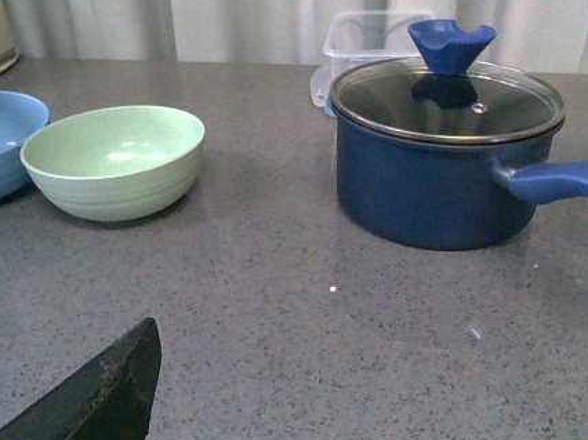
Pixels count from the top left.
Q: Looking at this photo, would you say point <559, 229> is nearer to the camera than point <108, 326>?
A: no
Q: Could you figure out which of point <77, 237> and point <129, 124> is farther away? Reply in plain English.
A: Checking point <77, 237> against point <129, 124>, the farther from the camera turns out to be point <129, 124>.
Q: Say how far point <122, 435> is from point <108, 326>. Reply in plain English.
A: Point <122, 435> and point <108, 326> are 10.3 inches apart.
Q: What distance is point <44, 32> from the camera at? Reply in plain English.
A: In this image, the depth of point <44, 32> is roughly 33.3 inches.
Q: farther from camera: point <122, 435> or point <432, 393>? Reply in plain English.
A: Checking point <122, 435> against point <432, 393>, the farther from the camera turns out to be point <432, 393>.
